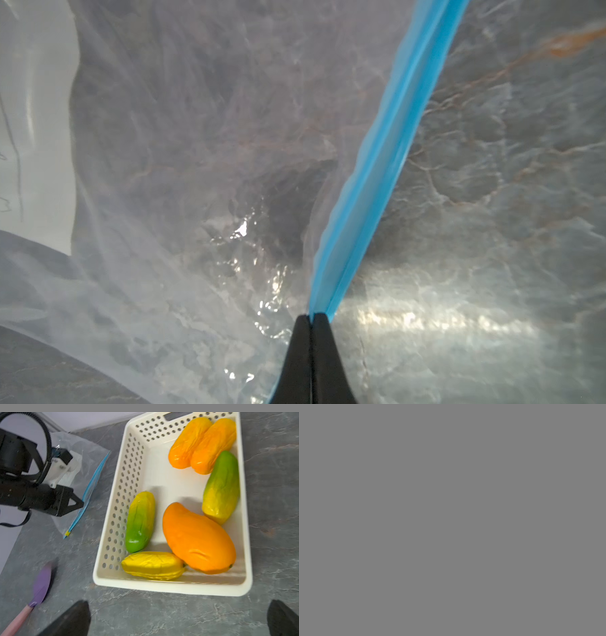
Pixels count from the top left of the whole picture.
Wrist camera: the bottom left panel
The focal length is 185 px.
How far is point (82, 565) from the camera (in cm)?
45.1
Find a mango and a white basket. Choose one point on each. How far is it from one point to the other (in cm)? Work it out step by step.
Mango: at (198, 538), depth: about 27.1 cm
White basket: at (169, 589), depth: about 24.8 cm
Offset across the image: about 7.3 cm
Depth offset = 27.1 - 24.8 = 2.3 cm
Distance = sqrt(offset across the image^2 + depth offset^2) = sqrt(7.3^2 + 2.3^2) = 7.7 cm
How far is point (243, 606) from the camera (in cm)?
27.1
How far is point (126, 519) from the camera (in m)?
0.395
